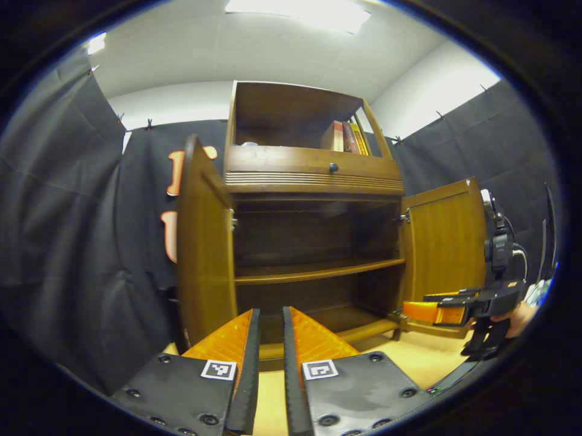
[request] How far does the wooden shoe cabinet at pixel (313, 176) lie from the point of view of this shot? Answer in a sentence.
[reply] It's roughly 51.3 cm from the lens.
[request] Depth of the point at (379, 344) from the viewer? Tell me briefly.
[reply] Somewhere near 53.0 cm.
[request] Need the camera-distance difference: the point at (314, 78) minus the point at (174, 161). Answer in a sentence.
[reply] It's 86.2 cm farther away.
[request] How far apart, point to point, are the point at (314, 78) and the wooden shoe cabinet at pixel (313, 176)? Tell me briefly.
[reply] Around 222.7 cm.
[request] Camera distance of the point at (313, 208)? Answer in a sentence.
[reply] It's roughly 68.4 cm from the lens.
[request] Is it more than 300 cm from the camera to the point at (174, 86)?
[reply] no
